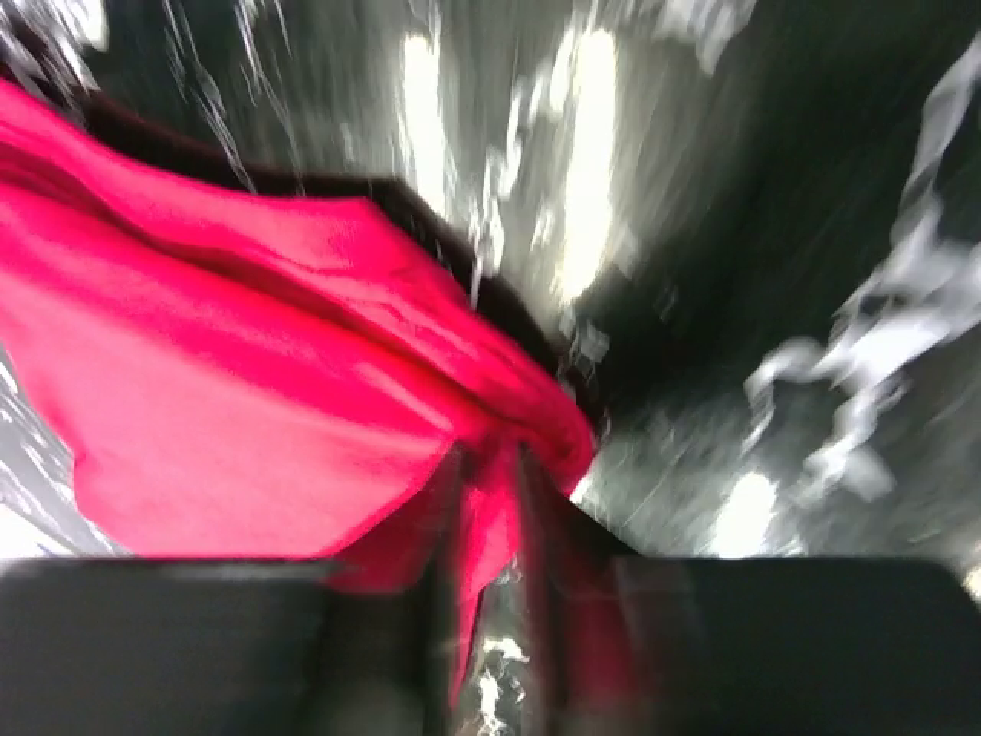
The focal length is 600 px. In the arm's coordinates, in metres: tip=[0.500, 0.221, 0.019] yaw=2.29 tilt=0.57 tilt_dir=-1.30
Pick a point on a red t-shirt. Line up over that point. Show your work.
Red t-shirt: pixel (230, 399)
Spot straight below the gripper: (489, 452)
Error right in the image: about -0.078 m
Error up in the image: about -0.004 m
Image right, in the arm's axes = (cos(yaw), sin(yaw)) = (cos(2.29), sin(2.29)) = (-0.659, 0.752)
Image up, in the arm's axes = (-sin(yaw), cos(yaw)) = (-0.752, -0.659)
Move = error right * image right + error up * image up = -0.078 * (-0.659, 0.752) + (-0.004) * (-0.752, -0.659) = (0.054, -0.056) m
Goal = tip + move = (0.500, 0.221) + (0.054, -0.056) = (0.554, 0.165) m
Length of the move = sqrt(0.054^2 + (-0.056)^2) = 0.078 m
Lined up already (within 0.02 m)? 0.078 >= 0.02, so no
